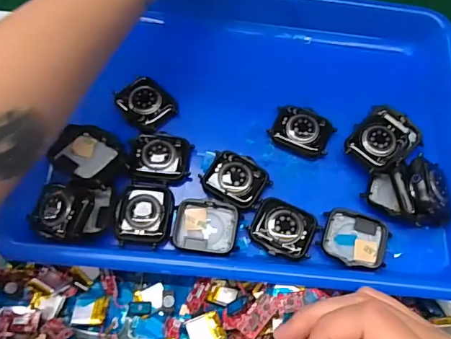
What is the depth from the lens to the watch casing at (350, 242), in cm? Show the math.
Edge pixels: (322, 233), (386, 246)
Physical span parallel to the image plane ≈ 4.5 cm
Span in pixels = √((386 - 322)² + (246 - 233)²) = 65 px
Focal length ≈ 430 px
Distance from the camera = focal length × physical span / span in pixels = 430 × 4.5 / 65 = 29.8 cm
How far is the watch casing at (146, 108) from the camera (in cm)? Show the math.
Edge pixels: (131, 82), (163, 125)
Physical span parallel to the image plane ≈ 4.1 cm
Span in pixels = √((163 - 131)² + (125 - 82)²) = 54 px
Distance from the camera = focal length × physical span / span in pixels = 430 × 4.1 / 54 = 32.6 cm
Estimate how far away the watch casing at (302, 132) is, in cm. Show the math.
Edge pixels: (277, 109), (334, 133)
Physical span parallel to the image plane ≈ 4.7 cm
Span in pixels = √((334 - 277)² + (133 - 109)²) = 62 px
Distance from the camera = focal length × physical span / span in pixels = 430 × 4.7 / 62 = 32.6 cm
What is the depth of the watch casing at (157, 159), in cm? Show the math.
Edge pixels: (129, 158), (191, 158)
Physical span parallel to the image plane ≈ 4.5 cm
Span in pixels = 191 - 129 = 62 px
Distance from the camera = focal length × physical span / span in pixels = 430 × 4.5 / 62 = 31.2 cm
